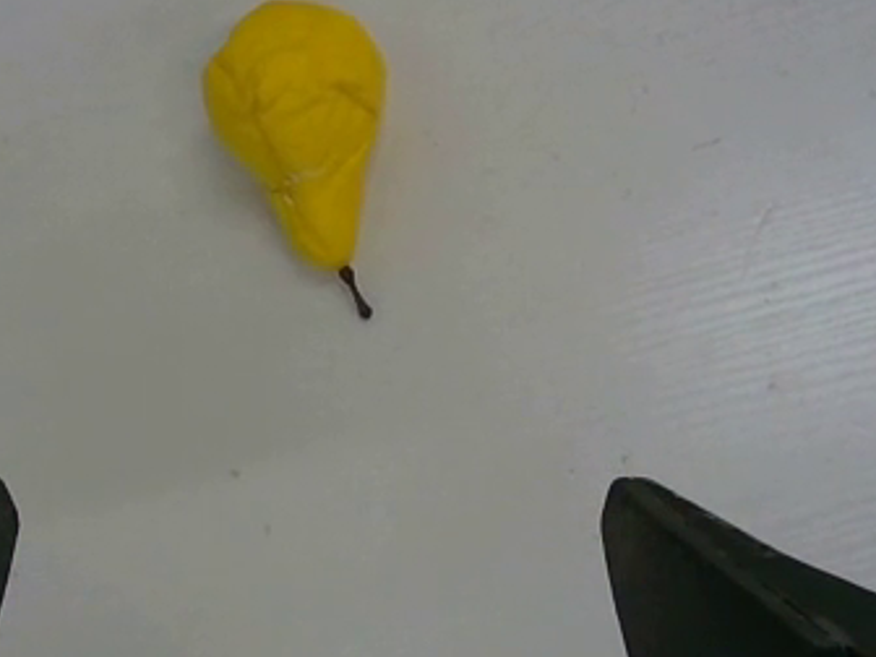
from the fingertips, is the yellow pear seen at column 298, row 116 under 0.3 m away yep
